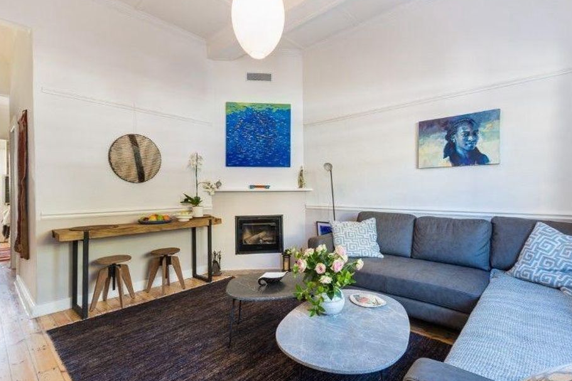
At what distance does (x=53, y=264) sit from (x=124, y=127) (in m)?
1.65

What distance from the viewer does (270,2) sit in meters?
1.89

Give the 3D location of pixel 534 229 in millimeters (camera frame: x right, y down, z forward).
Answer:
(2099, 329, 2300)

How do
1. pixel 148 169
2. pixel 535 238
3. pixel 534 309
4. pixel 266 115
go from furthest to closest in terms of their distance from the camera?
pixel 266 115, pixel 148 169, pixel 535 238, pixel 534 309

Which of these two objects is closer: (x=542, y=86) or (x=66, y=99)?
(x=542, y=86)

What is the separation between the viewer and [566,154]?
243cm

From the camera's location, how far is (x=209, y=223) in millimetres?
3788

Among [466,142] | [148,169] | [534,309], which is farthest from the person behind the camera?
[148,169]

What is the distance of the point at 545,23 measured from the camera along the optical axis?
2.52 m

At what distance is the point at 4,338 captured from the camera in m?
2.40

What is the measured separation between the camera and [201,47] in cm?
424

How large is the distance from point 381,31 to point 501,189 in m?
2.43

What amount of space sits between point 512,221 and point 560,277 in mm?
676

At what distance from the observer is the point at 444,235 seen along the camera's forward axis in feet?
9.12

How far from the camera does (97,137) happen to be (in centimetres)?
322

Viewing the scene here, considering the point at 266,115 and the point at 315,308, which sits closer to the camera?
the point at 315,308

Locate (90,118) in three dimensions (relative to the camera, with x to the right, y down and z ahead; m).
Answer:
(-2.15, -0.80, 3.17)

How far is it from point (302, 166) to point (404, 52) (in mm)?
2086

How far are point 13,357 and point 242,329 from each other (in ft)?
5.45

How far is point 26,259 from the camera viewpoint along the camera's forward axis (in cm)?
325

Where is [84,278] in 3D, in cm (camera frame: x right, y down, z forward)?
(-196, 86, 279)

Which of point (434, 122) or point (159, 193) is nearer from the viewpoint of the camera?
point (434, 122)

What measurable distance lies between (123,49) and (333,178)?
10.4 ft
